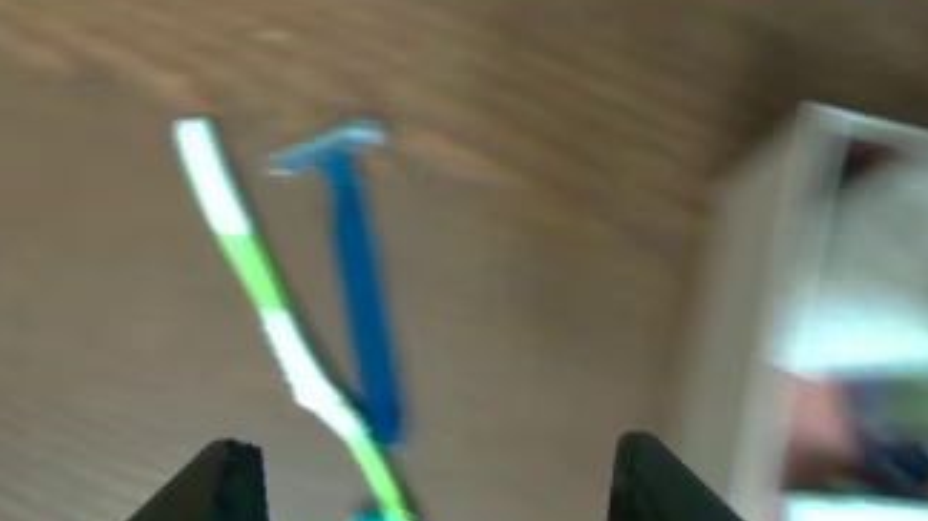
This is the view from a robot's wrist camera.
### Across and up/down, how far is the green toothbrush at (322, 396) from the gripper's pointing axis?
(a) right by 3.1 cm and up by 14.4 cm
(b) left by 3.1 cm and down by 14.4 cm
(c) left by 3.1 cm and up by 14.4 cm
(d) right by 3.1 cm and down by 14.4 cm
b

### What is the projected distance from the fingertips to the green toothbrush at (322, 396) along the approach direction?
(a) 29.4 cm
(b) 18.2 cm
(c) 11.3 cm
b

